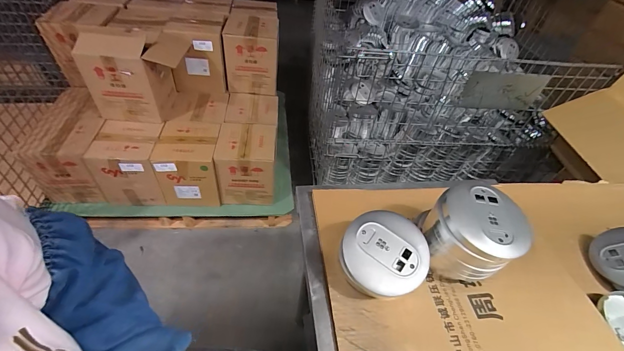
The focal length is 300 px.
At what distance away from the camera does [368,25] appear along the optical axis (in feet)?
4.949

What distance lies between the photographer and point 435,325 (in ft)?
1.493

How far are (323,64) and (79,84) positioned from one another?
3.483 feet

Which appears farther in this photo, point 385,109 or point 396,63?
point 396,63

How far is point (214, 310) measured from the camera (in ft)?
3.530

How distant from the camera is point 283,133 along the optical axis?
1564mm

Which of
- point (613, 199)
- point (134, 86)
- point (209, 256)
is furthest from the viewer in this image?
point (209, 256)

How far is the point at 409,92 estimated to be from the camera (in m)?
1.482

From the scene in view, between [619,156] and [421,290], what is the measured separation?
0.947 metres

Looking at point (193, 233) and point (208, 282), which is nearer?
point (208, 282)

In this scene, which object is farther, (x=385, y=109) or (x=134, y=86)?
(x=385, y=109)

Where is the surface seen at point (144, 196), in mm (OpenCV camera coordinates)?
(-663, 84, 1167)

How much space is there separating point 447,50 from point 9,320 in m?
1.780

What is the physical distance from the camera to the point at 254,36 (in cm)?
119.2

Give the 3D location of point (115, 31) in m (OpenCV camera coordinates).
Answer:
(-0.677, -0.497, 1.019)

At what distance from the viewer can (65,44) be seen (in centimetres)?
111.0

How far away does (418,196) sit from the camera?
2.045 feet

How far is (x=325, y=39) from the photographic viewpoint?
1439 mm

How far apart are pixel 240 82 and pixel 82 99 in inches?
25.03

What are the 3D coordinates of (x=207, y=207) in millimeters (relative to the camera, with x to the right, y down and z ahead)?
(-436, 134, 1230)

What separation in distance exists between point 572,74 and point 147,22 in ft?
5.139

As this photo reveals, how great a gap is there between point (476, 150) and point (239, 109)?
1041 millimetres

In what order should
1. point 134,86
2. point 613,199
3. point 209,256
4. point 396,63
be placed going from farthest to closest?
point 396,63
point 209,256
point 134,86
point 613,199
